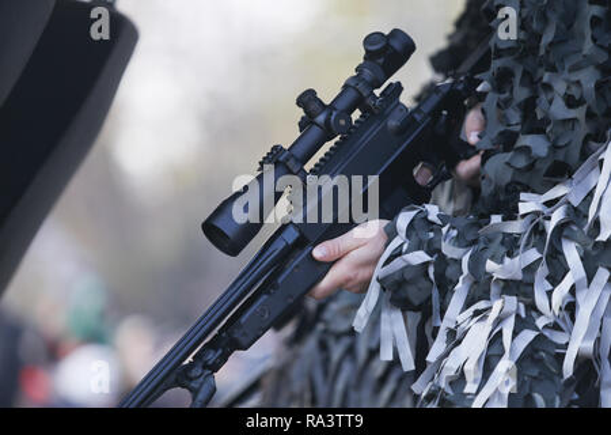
Input: Could a parallel gripper set to 0.03 m close around the rifle scope at x=308, y=140? True or false?
Output: false
